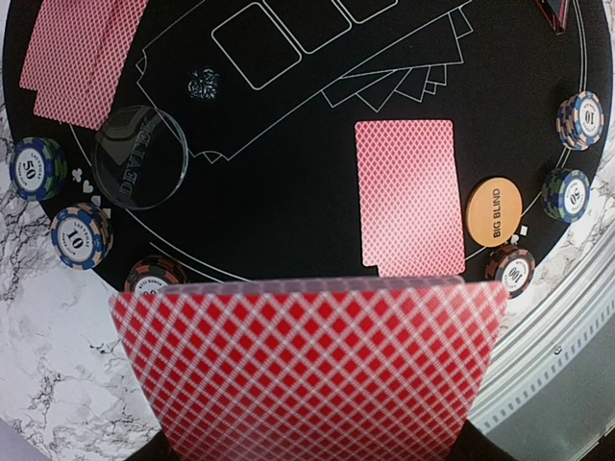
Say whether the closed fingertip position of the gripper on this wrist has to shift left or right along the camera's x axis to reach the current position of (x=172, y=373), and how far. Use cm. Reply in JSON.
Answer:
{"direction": "left", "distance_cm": 2.7}

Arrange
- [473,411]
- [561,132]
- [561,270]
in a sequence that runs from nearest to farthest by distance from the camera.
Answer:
[561,132], [561,270], [473,411]

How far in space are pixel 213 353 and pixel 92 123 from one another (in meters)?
0.180

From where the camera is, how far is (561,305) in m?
0.243

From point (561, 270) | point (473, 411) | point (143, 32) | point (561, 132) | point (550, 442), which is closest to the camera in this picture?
point (143, 32)

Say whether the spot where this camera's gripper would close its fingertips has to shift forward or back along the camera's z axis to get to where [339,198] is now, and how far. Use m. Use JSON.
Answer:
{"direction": "forward", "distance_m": 0.095}

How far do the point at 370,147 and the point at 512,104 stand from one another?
0.360ft

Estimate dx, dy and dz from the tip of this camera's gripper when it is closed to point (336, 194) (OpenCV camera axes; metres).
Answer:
(0.013, -0.078, 0.094)

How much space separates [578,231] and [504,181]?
11.3 cm

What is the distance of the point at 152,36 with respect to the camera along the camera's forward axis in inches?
5.77

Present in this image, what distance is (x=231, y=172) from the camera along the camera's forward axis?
6.95 inches

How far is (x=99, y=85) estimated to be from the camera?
15.0 centimetres

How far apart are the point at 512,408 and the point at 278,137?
14.27 inches

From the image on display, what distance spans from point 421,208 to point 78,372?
0.298 metres

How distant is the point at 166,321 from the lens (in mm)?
49

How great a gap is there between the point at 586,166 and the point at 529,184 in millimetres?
72

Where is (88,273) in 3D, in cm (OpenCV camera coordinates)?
(-15.5, 2.5, 18.6)

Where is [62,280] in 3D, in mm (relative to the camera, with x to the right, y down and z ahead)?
(-181, 32, 185)

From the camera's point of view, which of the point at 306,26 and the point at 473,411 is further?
the point at 473,411

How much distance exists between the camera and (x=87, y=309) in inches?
7.63

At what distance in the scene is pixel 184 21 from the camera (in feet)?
0.481

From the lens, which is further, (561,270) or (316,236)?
(561,270)

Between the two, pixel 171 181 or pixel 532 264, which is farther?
pixel 532 264

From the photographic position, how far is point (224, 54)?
6.14 inches

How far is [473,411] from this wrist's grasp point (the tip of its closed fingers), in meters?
0.270

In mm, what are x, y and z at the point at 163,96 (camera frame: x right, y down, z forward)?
(-85, -80, 159)

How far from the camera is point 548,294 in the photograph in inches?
9.26
